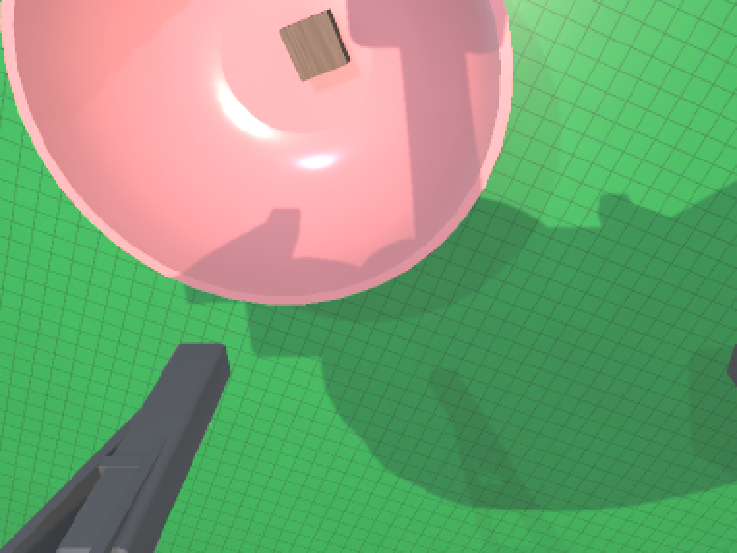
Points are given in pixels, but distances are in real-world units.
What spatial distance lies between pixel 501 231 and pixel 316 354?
0.311 feet

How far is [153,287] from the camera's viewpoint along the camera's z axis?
0.253 metres

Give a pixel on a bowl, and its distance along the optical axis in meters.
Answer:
[217,87], 0.208 meters

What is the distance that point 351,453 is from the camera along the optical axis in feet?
0.945

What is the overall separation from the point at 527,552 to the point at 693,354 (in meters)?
0.135

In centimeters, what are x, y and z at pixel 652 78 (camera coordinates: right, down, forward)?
(9.7, -6.7, 19.8)

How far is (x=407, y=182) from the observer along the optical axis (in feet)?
0.653

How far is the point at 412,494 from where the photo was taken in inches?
11.72

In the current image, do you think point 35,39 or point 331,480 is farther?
point 331,480

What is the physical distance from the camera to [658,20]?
0.619 ft

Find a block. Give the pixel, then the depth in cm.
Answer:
[316,45], 19.0 cm

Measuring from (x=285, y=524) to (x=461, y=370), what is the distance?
0.416 ft

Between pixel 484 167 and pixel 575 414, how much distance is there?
0.152m

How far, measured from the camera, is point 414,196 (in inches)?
7.66

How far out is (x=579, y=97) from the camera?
0.203m

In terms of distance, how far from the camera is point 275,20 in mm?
196

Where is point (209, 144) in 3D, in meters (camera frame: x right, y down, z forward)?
(-0.054, -0.046, 0.211)
